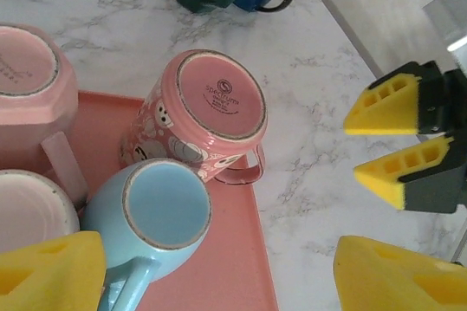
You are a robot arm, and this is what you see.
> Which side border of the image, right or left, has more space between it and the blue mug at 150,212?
right
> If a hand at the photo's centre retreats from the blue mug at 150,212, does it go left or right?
right
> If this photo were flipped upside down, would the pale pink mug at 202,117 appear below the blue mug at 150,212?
yes
